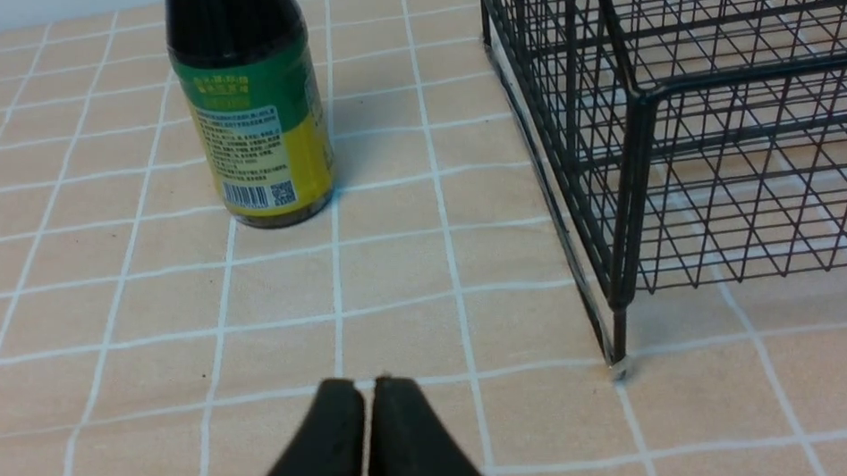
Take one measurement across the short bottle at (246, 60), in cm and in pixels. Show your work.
True size ≈ 5.2 cm
Opposite edges: (176, 75), (307, 48)
Size in the image = √((307 - 176)² + (75 - 48)²) = 134 px
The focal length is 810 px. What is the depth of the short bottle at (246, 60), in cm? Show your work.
Distance from the camera = focal length · true size / size in the image = 810 · 5.2 / 134 = 31.4 cm
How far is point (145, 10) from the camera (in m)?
0.553
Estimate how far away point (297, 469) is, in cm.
8.8
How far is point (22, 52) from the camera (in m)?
0.532
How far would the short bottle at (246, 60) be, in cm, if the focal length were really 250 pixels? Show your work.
Distance from the camera = focal length · true size / size in the image = 250 · 5.2 / 134 = 9.7 cm
